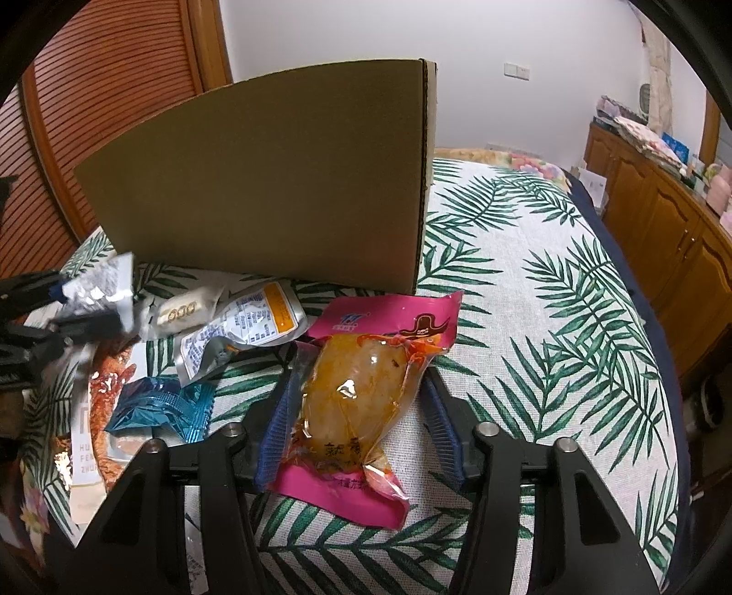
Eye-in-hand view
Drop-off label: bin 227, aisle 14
Work out whether the blue foil wrapper located at (160, 403) or the leaf-print cloth located at (526, 298) is the more distant one.
The leaf-print cloth
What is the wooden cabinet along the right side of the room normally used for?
storing household things
How far is the surface at (397, 467) from me, looking through this camera? Roughly is fine. Say it as you would aloud.
Ten centimetres
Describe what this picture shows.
A robot gripper reaches around a clear and pink food packet on a table, with other small packets to the left and a large cardboard box behind.
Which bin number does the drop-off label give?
bin 227
How much distance separates the camera from the surface at (354, 359)? Roughly is fine. Say it as you would aloud.
Ten centimetres
Depth to the silver-and-orange sachet located at (247, 325), please. Roughly is fine. Say it as you would aloud.
Fourteen centimetres
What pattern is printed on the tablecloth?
green palm-like leaves
